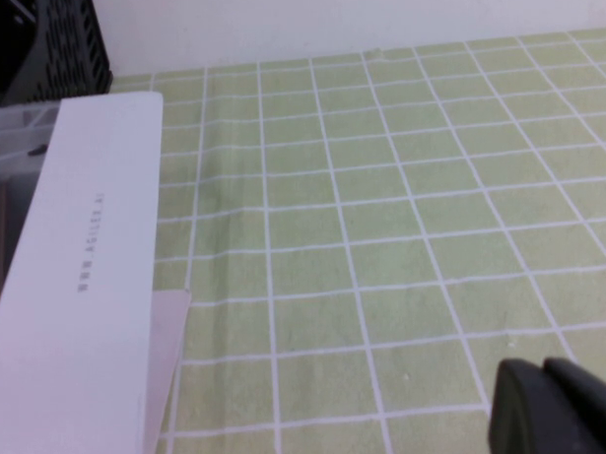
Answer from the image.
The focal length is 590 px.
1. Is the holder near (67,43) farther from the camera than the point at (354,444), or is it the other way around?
Farther: the holder near (67,43)
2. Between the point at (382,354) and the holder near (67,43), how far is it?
Approximately 11.1 inches.
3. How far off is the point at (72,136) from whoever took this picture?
Looks like 9.3 inches.
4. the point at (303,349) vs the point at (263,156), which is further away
The point at (263,156).
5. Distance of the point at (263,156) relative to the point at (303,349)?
About 6.1 inches apart.
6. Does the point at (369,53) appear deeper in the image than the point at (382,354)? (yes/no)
Yes
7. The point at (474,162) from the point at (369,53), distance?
It's about 6.1 inches.
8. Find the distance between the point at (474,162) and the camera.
14.5 inches, roughly.
